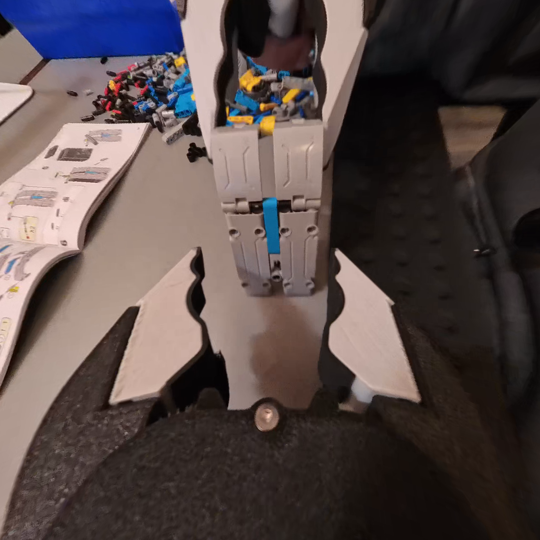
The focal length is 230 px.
[request] What is the true 3D distance from the grey hinged brick panel assembly at <267, 210> to the surface at <252, 358>?
[1] 105 mm [2] 230 mm
[reply] 1
[request] What is the true 3D distance from the surface at <52, 161> to the surface at <261, 352>?
[1] 338 mm [2] 816 mm [3] 525 mm
[reply] 1
[request] What is the true 3D distance from the surface at <94, 103> to the surface at <519, 503>?
[1] 540 mm [2] 1845 mm [3] 999 mm
[reply] 1
[request] What is the true 3D distance from the surface at <350, 316> to the surface at <313, 321>?
[1] 91 mm [2] 207 mm [3] 137 mm
[reply] 1
[request] From this vantage point, how far off is the grey hinged brick panel assembly at <267, 210>?
[1] 127 mm [2] 238 mm
[reply] 1
[request] Find the depth of the surface at <519, 503>.
[1] 68 mm [2] 106 mm
[reply] 2
[request] How far is the surface at <313, 321> from me, looking through this camera?
[1] 171 mm [2] 27 mm [3] 92 mm [4] 50 mm
[reply] 1
[request] Which is nearest the camera out of the surface at <94, 103> and the surface at <52, 161>?
[1] the surface at <52, 161> [2] the surface at <94, 103>
[reply] 1
